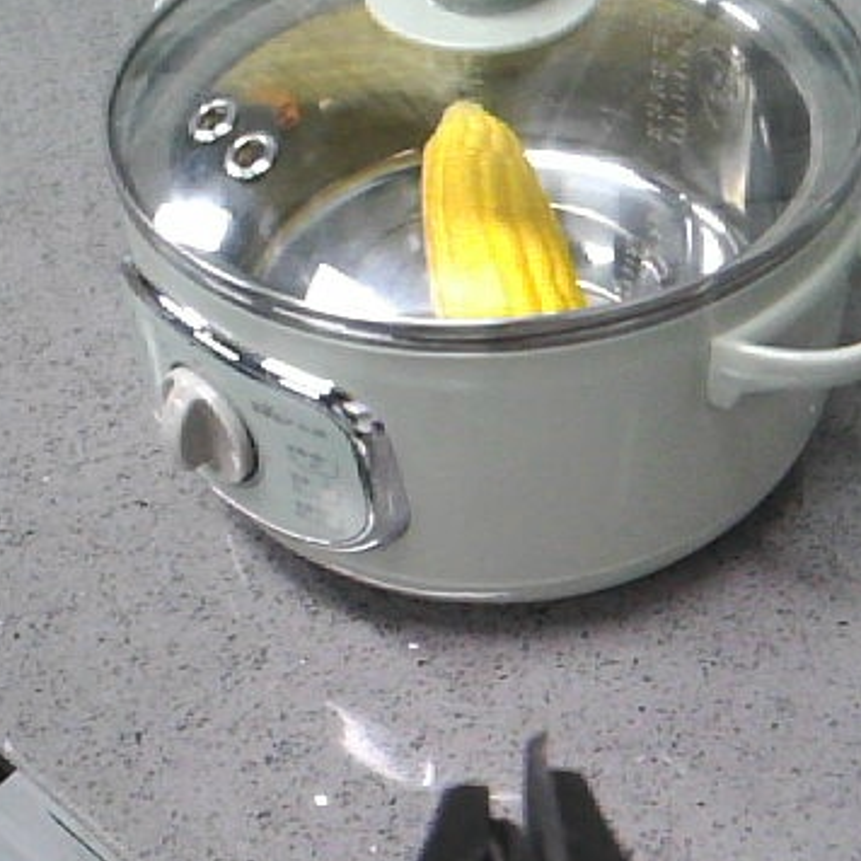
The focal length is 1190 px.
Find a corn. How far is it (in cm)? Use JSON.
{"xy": [499, 259], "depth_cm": 39.5}
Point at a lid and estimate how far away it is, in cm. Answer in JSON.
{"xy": [688, 126], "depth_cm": 45.1}
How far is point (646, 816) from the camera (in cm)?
37.1
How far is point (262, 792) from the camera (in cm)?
38.1
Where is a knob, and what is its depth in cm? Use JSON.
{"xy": [204, 429], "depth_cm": 36.1}
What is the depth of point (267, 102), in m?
0.429
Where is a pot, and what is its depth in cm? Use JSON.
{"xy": [528, 458], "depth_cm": 33.7}
